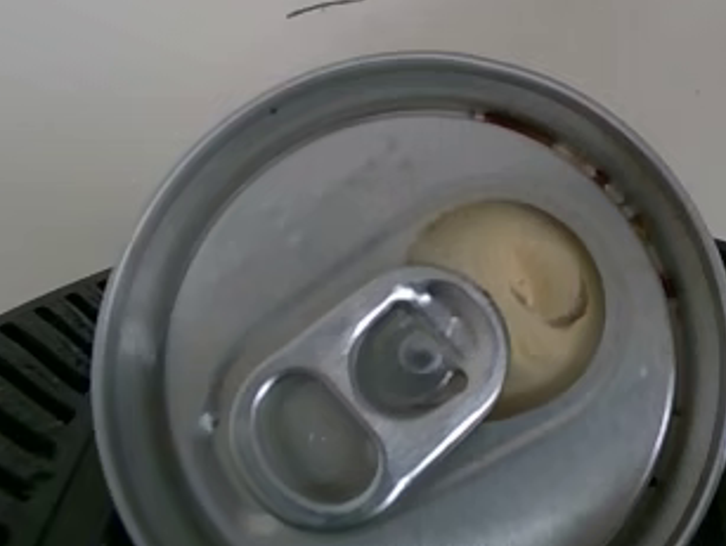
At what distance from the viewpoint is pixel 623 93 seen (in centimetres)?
24.9

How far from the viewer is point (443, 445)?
8.5 centimetres

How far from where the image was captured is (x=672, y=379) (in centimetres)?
8.8

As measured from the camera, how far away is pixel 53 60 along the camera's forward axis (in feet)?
0.863

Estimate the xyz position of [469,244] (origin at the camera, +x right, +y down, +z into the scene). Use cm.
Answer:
(1.1, -0.3, 9.1)

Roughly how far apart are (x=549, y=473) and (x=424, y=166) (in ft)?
0.106

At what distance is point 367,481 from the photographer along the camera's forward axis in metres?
0.087

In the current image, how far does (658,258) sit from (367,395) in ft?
0.104

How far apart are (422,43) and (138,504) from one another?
192 millimetres

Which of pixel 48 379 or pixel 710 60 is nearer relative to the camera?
pixel 48 379

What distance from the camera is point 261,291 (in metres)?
0.094

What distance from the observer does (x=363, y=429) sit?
0.286 feet

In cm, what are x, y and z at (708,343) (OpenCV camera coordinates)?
(3.4, 0.7, 8.8)

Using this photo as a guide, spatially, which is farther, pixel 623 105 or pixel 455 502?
pixel 623 105

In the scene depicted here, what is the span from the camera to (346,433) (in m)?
0.088

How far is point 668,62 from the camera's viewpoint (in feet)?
0.821

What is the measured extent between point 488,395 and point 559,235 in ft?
0.058

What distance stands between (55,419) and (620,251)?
5.8cm

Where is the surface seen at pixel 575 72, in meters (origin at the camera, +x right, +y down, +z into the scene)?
(0.060, -0.057, 0.251)

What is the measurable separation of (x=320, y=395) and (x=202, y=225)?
0.021m
